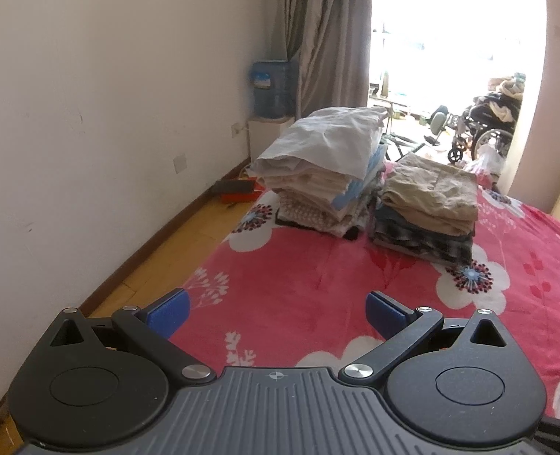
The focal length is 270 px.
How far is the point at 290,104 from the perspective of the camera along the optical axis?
1670mm

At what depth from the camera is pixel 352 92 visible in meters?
1.549

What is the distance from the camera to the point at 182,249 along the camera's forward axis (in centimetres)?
129.5

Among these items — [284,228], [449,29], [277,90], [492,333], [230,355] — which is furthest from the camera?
[449,29]

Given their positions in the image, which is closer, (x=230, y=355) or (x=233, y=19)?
(x=230, y=355)

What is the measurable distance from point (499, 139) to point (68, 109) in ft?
8.537

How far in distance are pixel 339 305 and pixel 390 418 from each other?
1.524 feet

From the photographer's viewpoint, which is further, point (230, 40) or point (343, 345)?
point (230, 40)

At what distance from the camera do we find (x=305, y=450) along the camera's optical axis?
0.038m

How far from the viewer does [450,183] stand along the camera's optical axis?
575 millimetres

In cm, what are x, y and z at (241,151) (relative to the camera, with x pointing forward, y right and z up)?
(174.7, -25.1, 49.6)

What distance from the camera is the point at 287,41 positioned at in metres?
1.463

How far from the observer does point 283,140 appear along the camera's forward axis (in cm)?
56.1

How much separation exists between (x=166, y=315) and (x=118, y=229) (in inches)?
44.97

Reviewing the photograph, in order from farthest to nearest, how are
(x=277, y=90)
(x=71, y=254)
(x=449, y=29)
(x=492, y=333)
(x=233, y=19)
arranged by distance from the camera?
(x=449, y=29)
(x=277, y=90)
(x=233, y=19)
(x=71, y=254)
(x=492, y=333)

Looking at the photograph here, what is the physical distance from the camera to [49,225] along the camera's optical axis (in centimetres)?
71.4

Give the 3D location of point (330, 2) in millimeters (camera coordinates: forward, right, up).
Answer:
(1202, 301, 1333)

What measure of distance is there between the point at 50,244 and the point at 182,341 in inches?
28.98

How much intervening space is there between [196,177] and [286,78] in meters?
0.817

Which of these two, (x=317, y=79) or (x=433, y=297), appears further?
(x=317, y=79)

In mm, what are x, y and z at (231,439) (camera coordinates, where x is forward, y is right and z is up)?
(40, -9, -40)

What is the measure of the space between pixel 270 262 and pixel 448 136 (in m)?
2.446

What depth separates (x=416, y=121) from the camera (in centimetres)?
263.1
